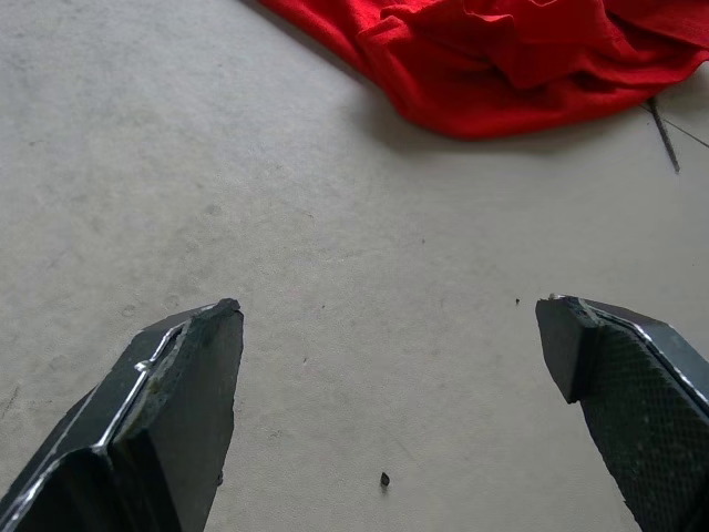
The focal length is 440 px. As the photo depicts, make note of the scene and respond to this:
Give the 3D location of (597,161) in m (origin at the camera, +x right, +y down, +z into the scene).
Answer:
(0.127, -0.054, 0.225)

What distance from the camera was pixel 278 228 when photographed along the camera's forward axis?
181mm

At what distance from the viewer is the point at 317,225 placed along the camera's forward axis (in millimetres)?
185

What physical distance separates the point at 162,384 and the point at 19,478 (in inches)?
0.77

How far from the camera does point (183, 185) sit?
0.594 ft

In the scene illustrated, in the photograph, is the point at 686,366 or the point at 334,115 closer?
the point at 686,366

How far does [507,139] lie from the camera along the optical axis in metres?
0.222

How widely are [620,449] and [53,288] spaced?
17.6cm

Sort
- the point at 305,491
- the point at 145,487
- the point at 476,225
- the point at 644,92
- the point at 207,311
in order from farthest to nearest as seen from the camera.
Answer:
1. the point at 644,92
2. the point at 476,225
3. the point at 305,491
4. the point at 207,311
5. the point at 145,487

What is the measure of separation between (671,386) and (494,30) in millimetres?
196

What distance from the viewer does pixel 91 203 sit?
171 mm

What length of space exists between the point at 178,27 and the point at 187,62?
24 millimetres

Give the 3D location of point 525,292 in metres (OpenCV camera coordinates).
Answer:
(0.073, 0.012, 0.185)

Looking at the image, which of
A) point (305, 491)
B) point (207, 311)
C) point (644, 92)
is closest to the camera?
point (207, 311)

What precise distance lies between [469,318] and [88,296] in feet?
0.475

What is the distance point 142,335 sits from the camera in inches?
3.02

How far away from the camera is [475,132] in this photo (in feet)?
0.715

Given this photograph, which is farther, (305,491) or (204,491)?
(305,491)

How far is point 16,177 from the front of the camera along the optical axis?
16.9cm

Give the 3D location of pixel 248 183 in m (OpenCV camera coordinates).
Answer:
(-0.046, -0.035, 0.187)

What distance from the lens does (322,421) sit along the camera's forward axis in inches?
6.06

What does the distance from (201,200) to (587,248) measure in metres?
0.174
